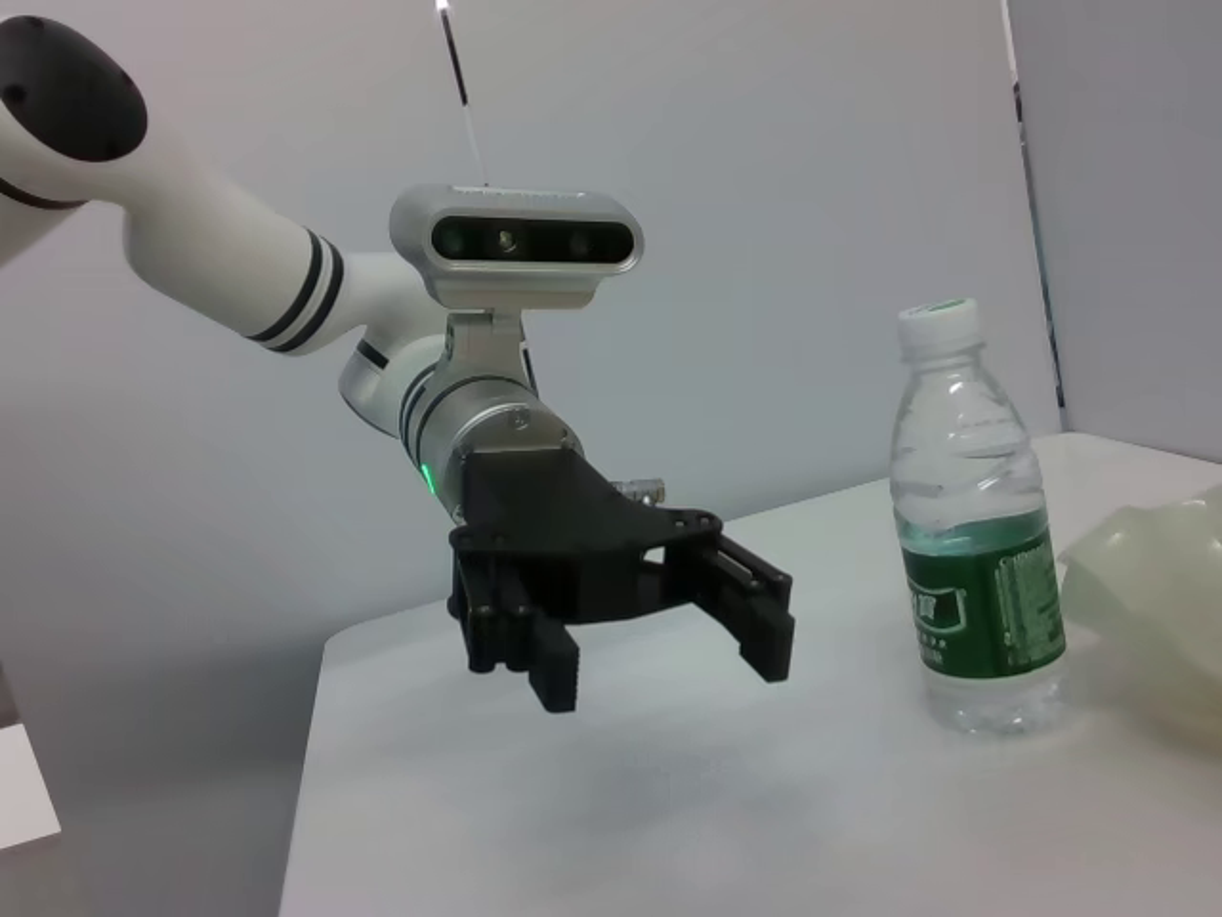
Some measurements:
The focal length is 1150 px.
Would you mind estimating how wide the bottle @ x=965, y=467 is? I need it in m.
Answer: 0.06 m
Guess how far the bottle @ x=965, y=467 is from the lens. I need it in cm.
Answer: 46 cm
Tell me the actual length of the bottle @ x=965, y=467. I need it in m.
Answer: 0.18 m
